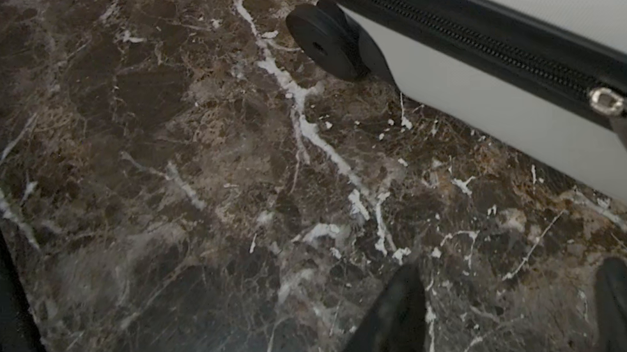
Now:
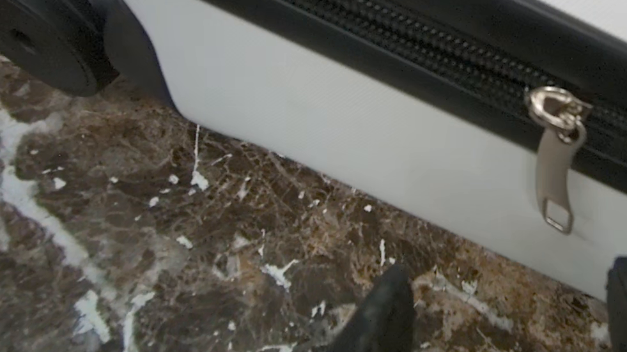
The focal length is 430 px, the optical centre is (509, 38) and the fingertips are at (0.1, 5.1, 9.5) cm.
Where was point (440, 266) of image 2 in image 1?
[579, 186]
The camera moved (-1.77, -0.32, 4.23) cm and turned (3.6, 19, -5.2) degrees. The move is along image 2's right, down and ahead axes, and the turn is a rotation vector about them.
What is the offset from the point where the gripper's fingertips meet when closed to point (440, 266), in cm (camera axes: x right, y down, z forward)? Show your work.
Match in image 1: (579, 186)
Lens distortion: small
Corrected for the turn = (579, 186) rotated by (-3.6, -19, 5.2) degrees = (420, 218)
Disparity in y = 218 − 266 = -48 px
Pixels from centre = 218 − 38 = 180 px
Depth = (focal length × move down − pixels from centre × move ahead) / disparity = (430 × (-0.32) − 180 × 4.23) / (-48) = (-137.6 − 761.4) / (-48) = -899 / (-48) = 18.7 cm
Right of the camera ≈ -3.0 cm
Down from the camera ≈ 9.3 cm
From the fingertips = (right, down, depth) − fingertips = (-3.0, 9.3, 18.7) − (0.1, 5.1, 9.5) = (-3.1, 4.2, 9.2) cm
Is that point where the fingertips would close? no
